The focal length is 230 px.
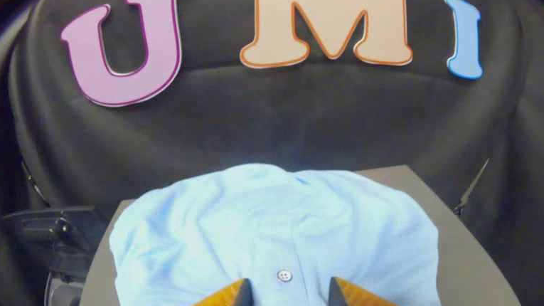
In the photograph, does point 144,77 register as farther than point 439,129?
No

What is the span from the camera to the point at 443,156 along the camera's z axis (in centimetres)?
51.2

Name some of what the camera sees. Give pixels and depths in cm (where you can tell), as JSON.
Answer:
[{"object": "grey tabletop", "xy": [473, 280], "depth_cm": 10.0}, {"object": "dark machine", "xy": [60, 259]}, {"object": "light blue buttoned shirt", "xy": [274, 238], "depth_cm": 15.2}]

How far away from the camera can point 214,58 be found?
36.8 centimetres

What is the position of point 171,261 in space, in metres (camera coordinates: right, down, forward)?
(-0.074, 0.083, 0.136)

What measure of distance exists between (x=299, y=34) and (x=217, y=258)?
383 millimetres

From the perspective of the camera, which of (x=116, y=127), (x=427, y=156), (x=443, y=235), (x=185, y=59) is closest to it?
(x=443, y=235)

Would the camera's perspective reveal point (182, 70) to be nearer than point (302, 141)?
Yes

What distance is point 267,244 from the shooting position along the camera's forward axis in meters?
0.147

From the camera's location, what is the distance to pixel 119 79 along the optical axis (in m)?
0.368

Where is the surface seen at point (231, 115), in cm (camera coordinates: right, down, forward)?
(-7.8, -8.4, 44.0)

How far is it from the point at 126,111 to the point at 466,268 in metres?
0.587

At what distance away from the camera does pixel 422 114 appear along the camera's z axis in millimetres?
447

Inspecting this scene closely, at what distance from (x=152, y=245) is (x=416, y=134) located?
0.556 meters

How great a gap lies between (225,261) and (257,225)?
0.039m

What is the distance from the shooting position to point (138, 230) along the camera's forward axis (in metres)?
0.156

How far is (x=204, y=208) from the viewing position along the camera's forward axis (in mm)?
186

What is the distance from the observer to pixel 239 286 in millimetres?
112
